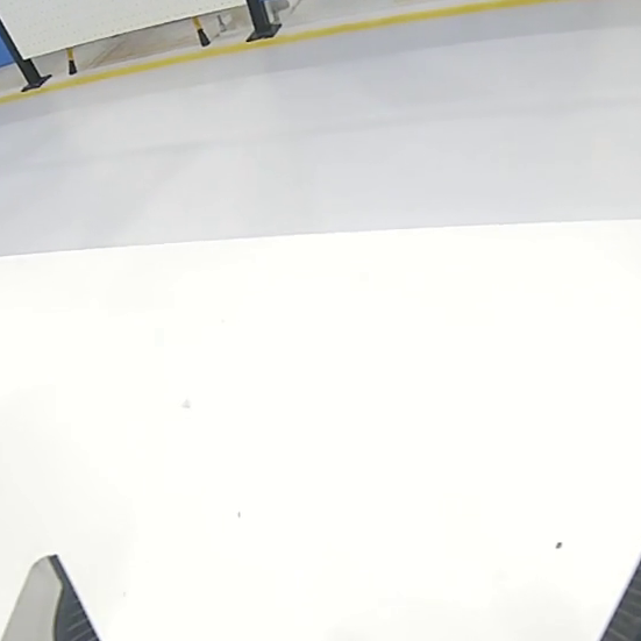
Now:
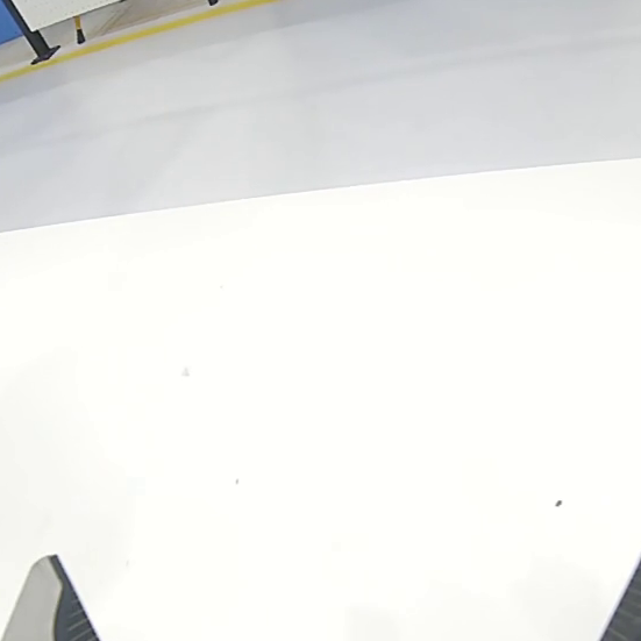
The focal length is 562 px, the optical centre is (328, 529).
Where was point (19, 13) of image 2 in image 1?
[12, 41]
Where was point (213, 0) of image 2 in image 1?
[205, 41]
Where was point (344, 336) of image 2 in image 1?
[345, 376]
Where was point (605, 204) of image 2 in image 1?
[595, 260]
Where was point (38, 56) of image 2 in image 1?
[29, 84]
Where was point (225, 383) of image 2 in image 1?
[225, 416]
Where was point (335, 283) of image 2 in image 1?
[335, 323]
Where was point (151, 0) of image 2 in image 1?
[143, 38]
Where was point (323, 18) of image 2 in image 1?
[311, 65]
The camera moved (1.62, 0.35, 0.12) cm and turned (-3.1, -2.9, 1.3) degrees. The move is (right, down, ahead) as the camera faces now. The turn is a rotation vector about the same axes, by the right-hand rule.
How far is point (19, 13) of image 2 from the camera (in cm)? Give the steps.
Match in image 1: (12, 41)
Lens distortion: too large to triangulate
Depth by eye ≈ 303.1 cm
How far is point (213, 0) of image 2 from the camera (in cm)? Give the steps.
Match in image 1: (205, 41)
Lens distortion: too large to triangulate
Depth by eye ≈ 273.6 cm
